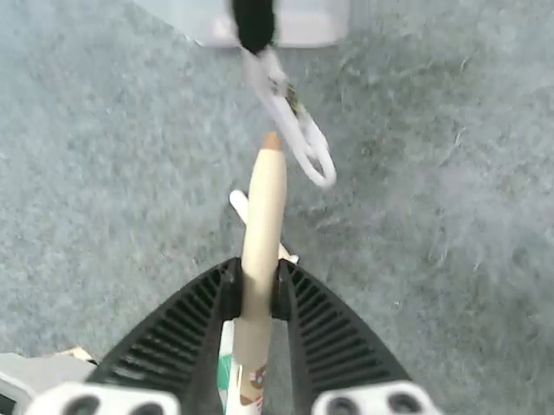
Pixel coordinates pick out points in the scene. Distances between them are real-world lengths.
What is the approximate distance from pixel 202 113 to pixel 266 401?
21.8 cm

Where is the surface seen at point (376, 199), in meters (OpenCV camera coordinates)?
(0.064, -0.006, 0.273)

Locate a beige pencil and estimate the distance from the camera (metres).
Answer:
[261, 208], 0.124 metres

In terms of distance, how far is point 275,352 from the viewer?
0.255 metres

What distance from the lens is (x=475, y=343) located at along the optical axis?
9.42 inches

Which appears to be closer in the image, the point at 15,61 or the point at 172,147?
the point at 172,147

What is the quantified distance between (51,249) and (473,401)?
31.0 cm

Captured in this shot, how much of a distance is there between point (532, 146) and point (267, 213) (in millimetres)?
233

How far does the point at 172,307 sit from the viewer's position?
10.2 cm

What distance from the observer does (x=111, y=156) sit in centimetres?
32.0

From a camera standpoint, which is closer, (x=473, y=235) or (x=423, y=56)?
(x=473, y=235)

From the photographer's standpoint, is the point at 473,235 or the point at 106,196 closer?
the point at 473,235

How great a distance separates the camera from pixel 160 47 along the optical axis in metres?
0.353

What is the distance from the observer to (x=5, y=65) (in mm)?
378

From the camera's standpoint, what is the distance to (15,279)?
0.299m

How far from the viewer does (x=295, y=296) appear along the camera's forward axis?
0.376 feet

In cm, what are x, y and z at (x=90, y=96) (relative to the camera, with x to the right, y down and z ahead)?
(-17.2, -9.8, 34.5)

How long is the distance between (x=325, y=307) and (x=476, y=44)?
282mm
